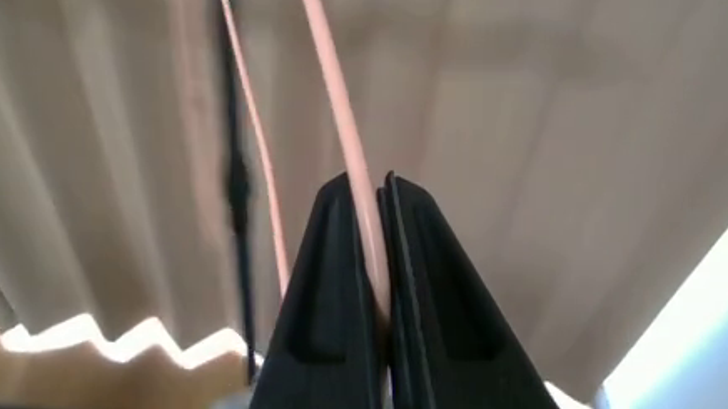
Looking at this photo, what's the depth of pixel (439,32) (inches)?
Around 29.1 in.
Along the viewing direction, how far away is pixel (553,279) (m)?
The depth is 1.085 m.
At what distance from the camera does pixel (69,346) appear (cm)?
The depth is 116.7 cm.
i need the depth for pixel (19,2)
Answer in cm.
Roughly 65.1 cm.
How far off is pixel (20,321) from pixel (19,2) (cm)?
That's roughly 78.1 cm.
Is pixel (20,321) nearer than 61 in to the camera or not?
Yes
